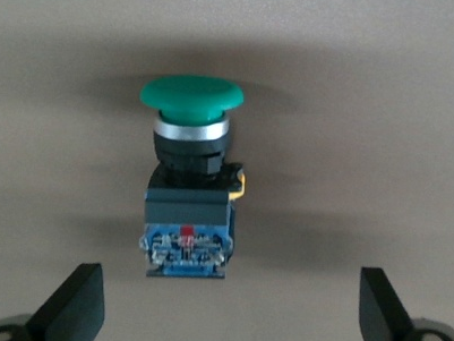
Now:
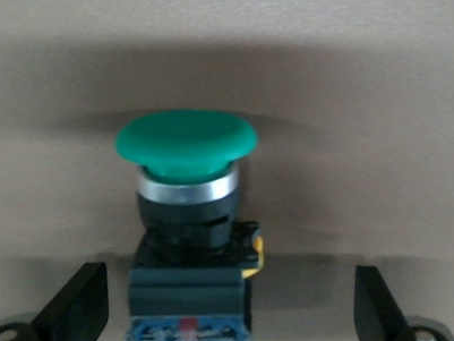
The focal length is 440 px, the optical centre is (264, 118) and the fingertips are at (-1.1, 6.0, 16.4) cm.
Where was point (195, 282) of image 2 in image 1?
[194, 200]
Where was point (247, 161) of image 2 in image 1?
[236, 122]
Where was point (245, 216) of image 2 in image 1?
[232, 160]
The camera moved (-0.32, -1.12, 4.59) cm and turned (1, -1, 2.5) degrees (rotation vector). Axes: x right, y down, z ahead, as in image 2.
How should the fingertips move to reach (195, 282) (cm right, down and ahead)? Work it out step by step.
Same point in image 1: (194, 200)
Lens distortion: small
With the camera's turn undone = (194, 200) rotated by (-1, 1, -2.5) degrees = (205, 211)
Parallax in y = 211 - 282 = -71 px
Pixels from centre = 211 - 118 = 93 px
Depth = (focal length * move down - pixels from centre * move ahead) / parallax = (440 * (-1.12) - 93 * 4.59) / (-71) = (-492.8 - 426.87) / (-71) = -919.67 / (-71) = 13.0 cm
Right of the camera = (x - centre x) * depth / focal length = (195 - 264) * 13.0 / 440 = -2.0 cm
Down from the camera = (y - centre y) * depth / focal length = (282 - 118) * 13.0 / 440 = 4.8 cm
From the fingertips = (right, down, depth) - fingertips = (-2.0, 4.8, 13.0) - (-1.1, 6.0, 16.4) = (-0.9, -1.2, -3.4) cm
Is that point where the fingertips would close? maybe
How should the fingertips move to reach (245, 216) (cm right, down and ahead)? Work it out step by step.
Same point in image 1: (232, 160)
Lens distortion: small
With the camera's turn undone = (232, 160) rotated by (-1, 1, -2.5) degrees = (242, 169)
Parallax in y = 169 - 216 = -47 px
Pixels from centre = 169 - 118 = 51 px
Depth = (focal length * move down - pixels from centre * move ahead) / parallax = (440 * (-1.12) - 51 * 4.59) / (-47) = (-492.8 - 234.09) / (-47) = -726.89 / (-47) = 15.5 cm
Right of the camera = (x - centre x) * depth / focal length = (245 - 264) * 15.5 / 440 = -0.7 cm
Down from the camera = (y - centre y) * depth / focal length = (216 - 118) * 15.5 / 440 = 3.5 cm
From the fingertips = (right, down, depth) - fingertips = (-0.7, 3.5, 15.5) - (-1.1, 6.0, 16.4) = (0.4, -2.5, -0.9) cm
Is that point where the fingertips would close? no
